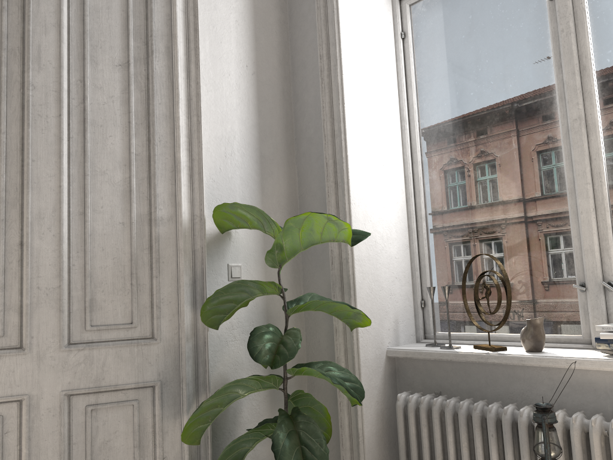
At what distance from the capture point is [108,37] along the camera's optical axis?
2320 millimetres

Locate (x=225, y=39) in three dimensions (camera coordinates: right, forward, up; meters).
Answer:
(-0.39, 2.60, 0.95)

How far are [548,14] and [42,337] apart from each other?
8.40ft

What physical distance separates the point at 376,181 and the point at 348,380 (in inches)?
41.5

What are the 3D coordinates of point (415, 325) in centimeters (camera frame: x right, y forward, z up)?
(57, 280, -48)

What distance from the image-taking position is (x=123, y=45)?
7.67 ft

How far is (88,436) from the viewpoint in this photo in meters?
2.09

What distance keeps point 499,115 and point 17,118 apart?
7.03 ft

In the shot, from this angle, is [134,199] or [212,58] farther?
[212,58]

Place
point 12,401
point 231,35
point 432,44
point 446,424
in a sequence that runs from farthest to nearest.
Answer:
point 432,44, point 231,35, point 446,424, point 12,401

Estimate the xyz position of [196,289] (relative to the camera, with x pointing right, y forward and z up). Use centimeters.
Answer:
(-48, 231, -24)

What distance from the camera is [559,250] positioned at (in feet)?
7.66

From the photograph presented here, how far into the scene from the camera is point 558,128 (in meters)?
2.36

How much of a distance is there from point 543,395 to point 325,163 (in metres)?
1.40

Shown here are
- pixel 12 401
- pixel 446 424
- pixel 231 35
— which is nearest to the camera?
pixel 12 401

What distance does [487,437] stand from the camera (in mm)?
2197

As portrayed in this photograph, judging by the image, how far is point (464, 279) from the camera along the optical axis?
2.53m

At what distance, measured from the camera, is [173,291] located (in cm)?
227

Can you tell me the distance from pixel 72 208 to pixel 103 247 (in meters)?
0.20

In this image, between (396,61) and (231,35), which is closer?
(231,35)

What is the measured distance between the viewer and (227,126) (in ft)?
8.35

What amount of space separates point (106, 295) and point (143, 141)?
68cm

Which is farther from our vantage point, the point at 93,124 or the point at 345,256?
the point at 345,256
